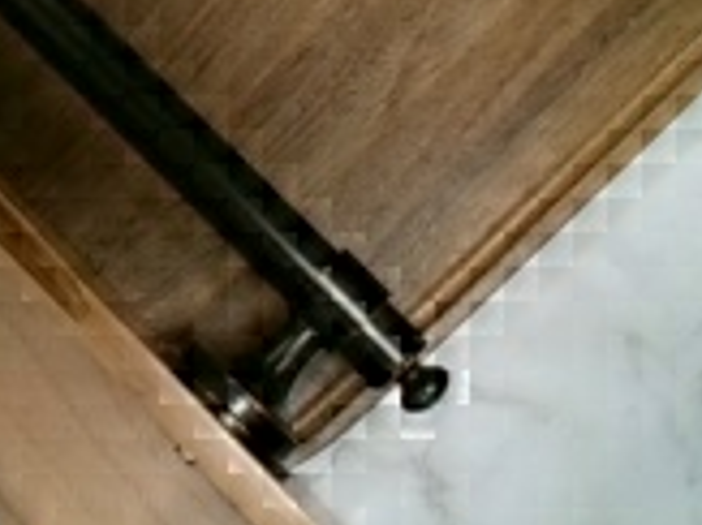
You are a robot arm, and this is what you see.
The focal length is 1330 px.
Prompt: From this vantage point, how far off is pixel (170, 385) in millimeters? A rough figure will do.
Response: 360

Prompt: How far is the black bar handle at pixel (71, 40) from me, looking through this camera in millimeters? A rough figure will do.
Response: 386

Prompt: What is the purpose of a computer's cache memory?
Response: It stores frequently used data so that the processor can access it quickly.

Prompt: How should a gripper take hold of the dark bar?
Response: Close the jaws across its narrow width.

Prompt: What's nearer the camera in this picture, pixel (316, 419) or pixel (295, 389)?
Response: pixel (295, 389)

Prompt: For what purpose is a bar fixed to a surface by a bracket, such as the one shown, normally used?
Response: It is normally used for gripping by hand or for hanging items such as towels.

Prompt: What depth does the camera see pixel (618, 436) at in millimeters? A rough figure will do.
Response: 482

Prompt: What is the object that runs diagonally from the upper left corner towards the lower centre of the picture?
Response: It is a dark metal bar with a rounded knob at its end.

